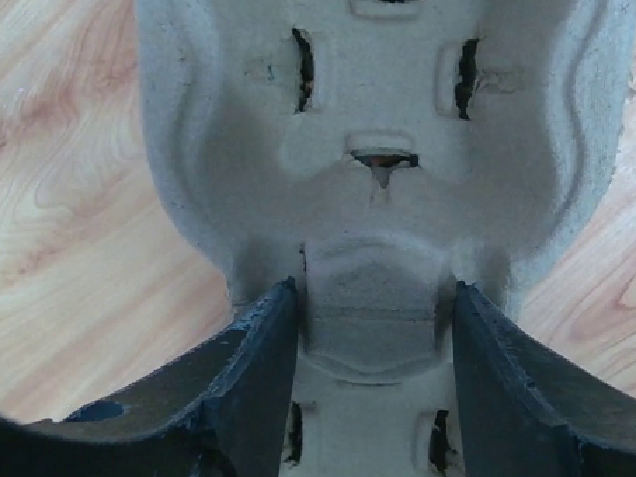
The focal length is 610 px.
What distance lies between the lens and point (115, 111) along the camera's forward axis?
0.220 meters

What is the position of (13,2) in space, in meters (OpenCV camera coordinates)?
(-0.104, -0.081, 0.217)

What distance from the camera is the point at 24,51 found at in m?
0.220

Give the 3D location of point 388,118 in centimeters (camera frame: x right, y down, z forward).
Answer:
(1.9, -3.2, 15.9)

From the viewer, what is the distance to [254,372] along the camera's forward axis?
9.7cm

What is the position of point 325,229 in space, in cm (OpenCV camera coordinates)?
(0.2, -0.2, 15.1)

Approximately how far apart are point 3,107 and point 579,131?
19.5 cm

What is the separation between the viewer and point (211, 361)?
96 millimetres

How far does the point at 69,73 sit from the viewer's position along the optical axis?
8.65 inches

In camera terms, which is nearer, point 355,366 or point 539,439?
point 539,439

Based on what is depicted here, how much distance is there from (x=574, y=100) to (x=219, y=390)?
96mm

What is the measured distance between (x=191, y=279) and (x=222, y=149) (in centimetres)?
9.2

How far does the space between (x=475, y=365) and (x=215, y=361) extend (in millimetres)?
47

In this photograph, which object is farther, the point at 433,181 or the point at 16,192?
the point at 16,192

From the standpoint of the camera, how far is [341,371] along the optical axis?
15.7 centimetres

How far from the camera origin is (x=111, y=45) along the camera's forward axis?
0.216m

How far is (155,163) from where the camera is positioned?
0.477 ft

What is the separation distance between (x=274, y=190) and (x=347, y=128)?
0.025 m

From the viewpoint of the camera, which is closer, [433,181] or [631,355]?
[433,181]

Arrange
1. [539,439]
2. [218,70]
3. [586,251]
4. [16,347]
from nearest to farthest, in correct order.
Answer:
[539,439], [218,70], [586,251], [16,347]

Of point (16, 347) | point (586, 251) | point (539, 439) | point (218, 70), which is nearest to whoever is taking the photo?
point (539, 439)

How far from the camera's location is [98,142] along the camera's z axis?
0.732ft

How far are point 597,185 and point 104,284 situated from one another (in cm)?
17.6
